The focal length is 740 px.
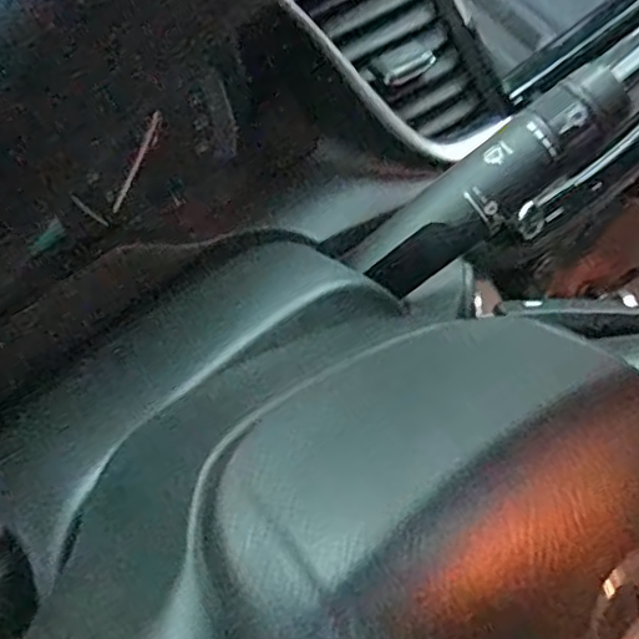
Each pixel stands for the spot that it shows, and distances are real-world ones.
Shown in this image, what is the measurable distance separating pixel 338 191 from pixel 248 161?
0.051m

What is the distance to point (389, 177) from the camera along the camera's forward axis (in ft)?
1.319

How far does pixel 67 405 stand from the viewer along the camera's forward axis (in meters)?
0.278

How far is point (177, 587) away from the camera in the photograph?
153 millimetres

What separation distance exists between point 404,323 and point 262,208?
5.82 inches

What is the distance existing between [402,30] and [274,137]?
0.289 feet

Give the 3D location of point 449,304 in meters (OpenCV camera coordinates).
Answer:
(0.054, -0.006, 0.311)

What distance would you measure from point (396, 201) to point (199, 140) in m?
0.110

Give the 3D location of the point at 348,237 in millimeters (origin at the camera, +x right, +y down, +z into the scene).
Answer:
(16, -45, 405)

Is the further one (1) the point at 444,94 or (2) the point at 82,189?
(1) the point at 444,94

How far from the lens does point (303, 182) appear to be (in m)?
0.398

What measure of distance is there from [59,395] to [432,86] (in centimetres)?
26.3

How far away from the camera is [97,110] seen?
0.342 m

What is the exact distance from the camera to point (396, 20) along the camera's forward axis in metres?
0.390

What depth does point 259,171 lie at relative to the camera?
1.293 feet

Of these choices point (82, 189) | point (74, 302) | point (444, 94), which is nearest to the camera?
point (74, 302)

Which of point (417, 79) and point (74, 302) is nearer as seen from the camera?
point (74, 302)

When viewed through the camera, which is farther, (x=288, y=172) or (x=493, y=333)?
(x=288, y=172)

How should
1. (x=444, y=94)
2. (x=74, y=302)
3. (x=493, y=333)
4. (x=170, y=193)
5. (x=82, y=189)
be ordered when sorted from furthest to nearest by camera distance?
1. (x=444, y=94)
2. (x=170, y=193)
3. (x=82, y=189)
4. (x=74, y=302)
5. (x=493, y=333)

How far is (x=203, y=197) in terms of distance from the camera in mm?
383

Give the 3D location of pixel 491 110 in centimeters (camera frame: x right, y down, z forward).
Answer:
(9.9, -12.1, 43.0)

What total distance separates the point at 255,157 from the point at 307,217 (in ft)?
0.137

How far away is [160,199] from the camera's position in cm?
37.0
